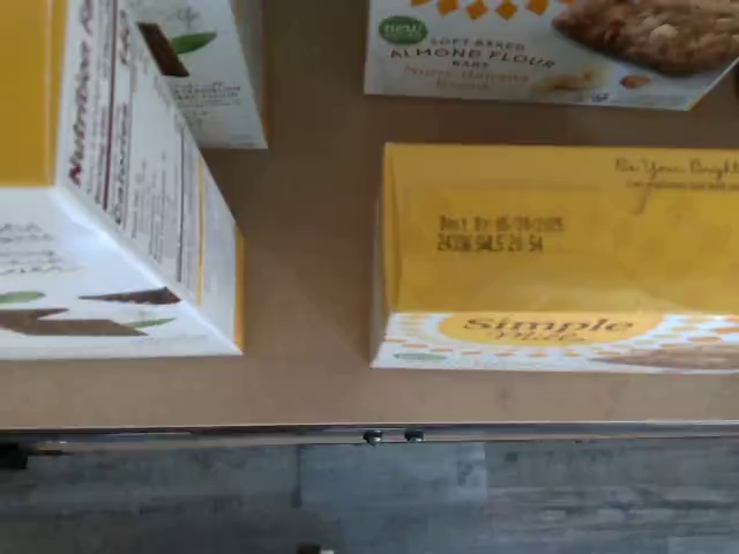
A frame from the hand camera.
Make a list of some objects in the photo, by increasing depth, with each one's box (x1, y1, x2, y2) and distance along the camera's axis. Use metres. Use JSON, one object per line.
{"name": "yellow and white box", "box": [0, 0, 244, 359], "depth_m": 0.135}
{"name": "yellow and white box", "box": [372, 144, 739, 373], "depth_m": 0.175}
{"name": "yellow and white box", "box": [130, 0, 268, 149], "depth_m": 0.238}
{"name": "yellow and white box", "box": [365, 0, 739, 110], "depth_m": 0.288}

